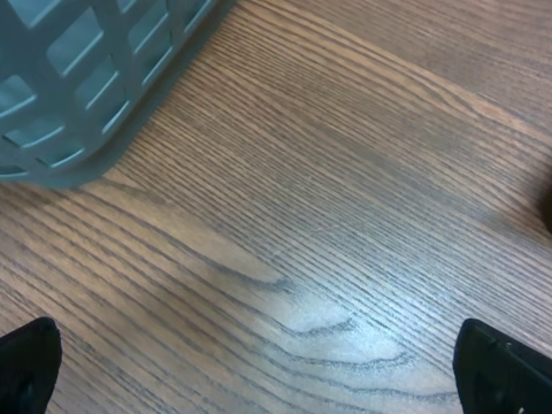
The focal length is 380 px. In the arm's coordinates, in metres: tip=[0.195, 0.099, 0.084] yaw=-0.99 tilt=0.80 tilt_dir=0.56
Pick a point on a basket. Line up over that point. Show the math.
Basket: at (41, 50)
Where the gripper would land: (246, 341)
Gap right in the image ≈ -0.064 m
Gap up in the image ≈ 0.081 m
Image right, in the arm's axes = (cos(yaw), sin(yaw)) = (cos(-0.99), sin(-0.99)) = (0.549, -0.836)
Image up, in the arm's axes = (-sin(yaw), cos(yaw)) = (0.836, 0.549)
Move = gap right × image right + gap up × image up = -0.064 × (0.549, -0.836) + 0.081 × (0.836, 0.549) = (0.033, 0.098) m
Target = tip + move = (0.195, 0.099) + (0.033, 0.098) = (0.228, 0.197) m
Length of the move = √(0.033² + 0.098²) = 0.103 m
Lined up already (within 0.02 m)? 0.103 ≥ 0.02, so no
